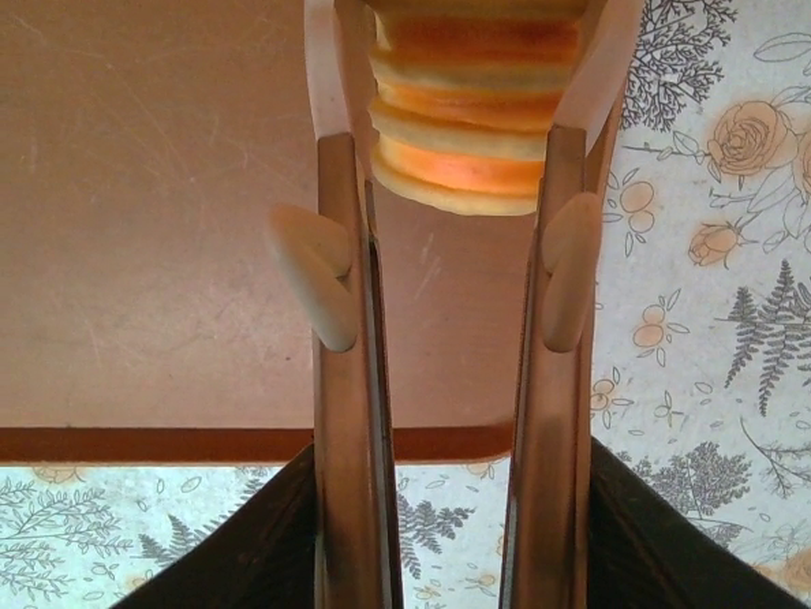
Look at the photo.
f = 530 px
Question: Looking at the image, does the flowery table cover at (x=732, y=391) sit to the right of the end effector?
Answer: Yep.

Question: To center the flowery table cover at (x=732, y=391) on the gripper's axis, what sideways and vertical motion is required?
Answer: 128 mm to the right, 76 mm down.

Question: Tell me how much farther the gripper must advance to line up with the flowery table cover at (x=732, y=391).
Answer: Around 118 mm.

